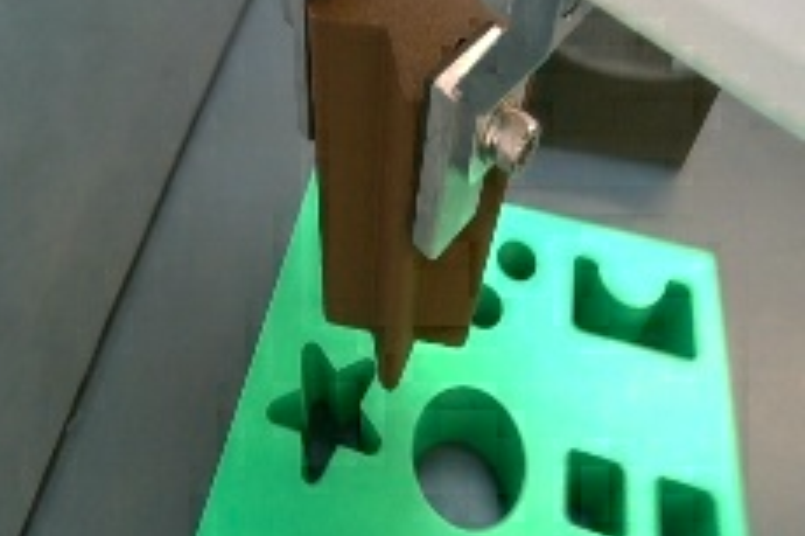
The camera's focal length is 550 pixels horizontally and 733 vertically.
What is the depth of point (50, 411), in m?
0.319
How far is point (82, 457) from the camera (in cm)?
31.8
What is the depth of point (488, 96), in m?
0.113
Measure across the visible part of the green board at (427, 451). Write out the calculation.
Physical span: about 24.2 cm
Opposite edges: (225, 451), (736, 451)
Apparent span = 736 - 225 = 511 px
